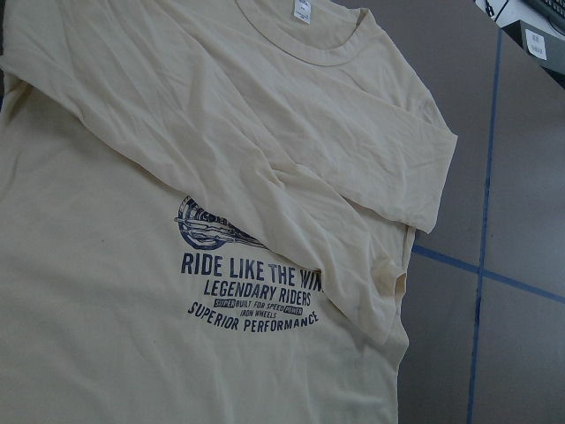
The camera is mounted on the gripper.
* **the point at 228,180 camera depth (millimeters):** 350
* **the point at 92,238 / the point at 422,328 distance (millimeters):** 384
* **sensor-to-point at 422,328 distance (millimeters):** 495
